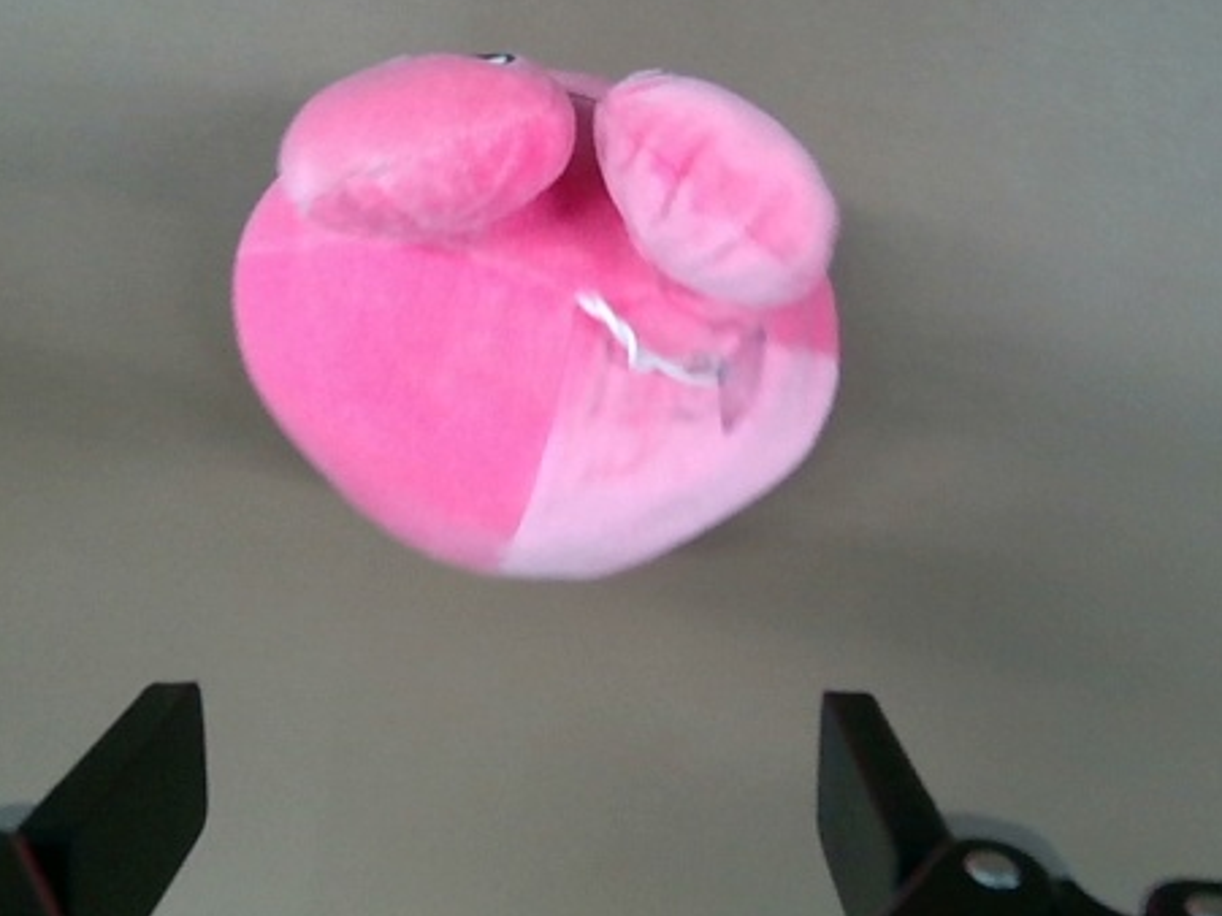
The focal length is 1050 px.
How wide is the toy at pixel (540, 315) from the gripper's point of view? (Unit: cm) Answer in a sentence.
Side to side, the width of the toy at pixel (540, 315) is about 17.7 centimeters.
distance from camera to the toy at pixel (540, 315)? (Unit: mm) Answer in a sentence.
The distance from the camera to the toy at pixel (540, 315) is 245 millimeters.
